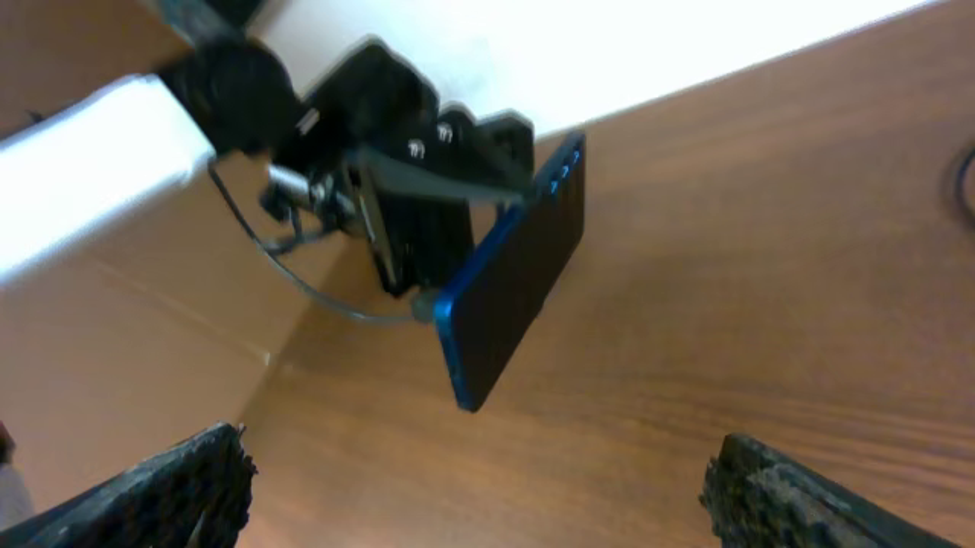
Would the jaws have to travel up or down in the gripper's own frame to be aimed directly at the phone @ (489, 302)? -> Down
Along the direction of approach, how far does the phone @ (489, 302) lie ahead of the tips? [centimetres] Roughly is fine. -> 13 cm
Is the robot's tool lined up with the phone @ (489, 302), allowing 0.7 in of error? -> No
